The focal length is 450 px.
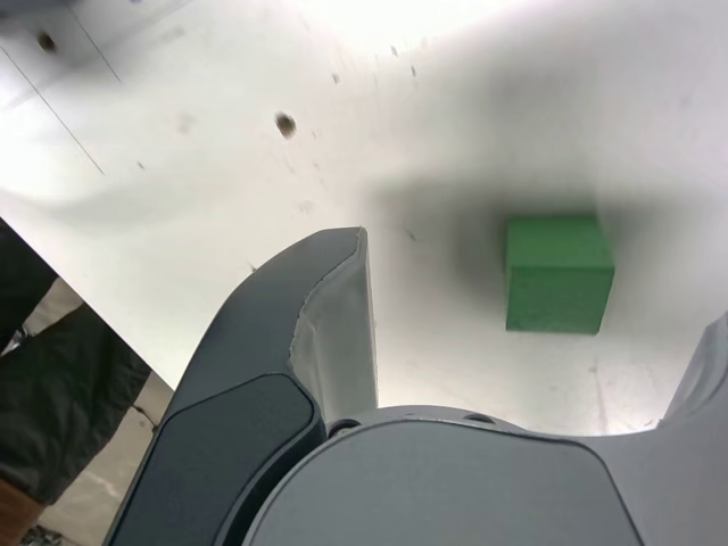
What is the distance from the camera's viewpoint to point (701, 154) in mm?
177

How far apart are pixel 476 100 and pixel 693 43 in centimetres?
7.5

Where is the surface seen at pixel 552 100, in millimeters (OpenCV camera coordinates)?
(77, -69, 177)

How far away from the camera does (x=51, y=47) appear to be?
209 mm

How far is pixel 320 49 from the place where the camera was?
184mm

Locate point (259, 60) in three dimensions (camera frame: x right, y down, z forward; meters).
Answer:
(-0.044, -0.093, 0.192)

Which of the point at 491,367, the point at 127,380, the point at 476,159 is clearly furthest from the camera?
the point at 127,380

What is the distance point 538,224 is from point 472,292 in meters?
0.057

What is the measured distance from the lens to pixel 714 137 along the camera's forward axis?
172 millimetres

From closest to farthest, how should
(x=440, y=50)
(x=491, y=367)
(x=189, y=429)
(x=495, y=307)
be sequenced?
1. (x=189, y=429)
2. (x=440, y=50)
3. (x=495, y=307)
4. (x=491, y=367)

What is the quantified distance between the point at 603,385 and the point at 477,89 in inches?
7.83

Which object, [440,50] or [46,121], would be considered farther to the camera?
[46,121]

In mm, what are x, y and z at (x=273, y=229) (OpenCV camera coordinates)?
(-49, -25, 250)

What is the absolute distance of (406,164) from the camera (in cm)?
20.8

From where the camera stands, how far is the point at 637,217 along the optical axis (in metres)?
0.200

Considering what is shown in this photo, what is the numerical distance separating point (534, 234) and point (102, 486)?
3982mm

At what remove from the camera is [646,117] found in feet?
0.568

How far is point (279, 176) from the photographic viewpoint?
8.96 inches

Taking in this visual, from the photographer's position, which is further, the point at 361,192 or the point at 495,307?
the point at 495,307

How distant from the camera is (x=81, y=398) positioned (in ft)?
2.131

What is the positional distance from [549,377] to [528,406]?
0.112 feet

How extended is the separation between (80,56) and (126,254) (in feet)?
0.408

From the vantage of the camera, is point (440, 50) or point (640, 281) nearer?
point (440, 50)
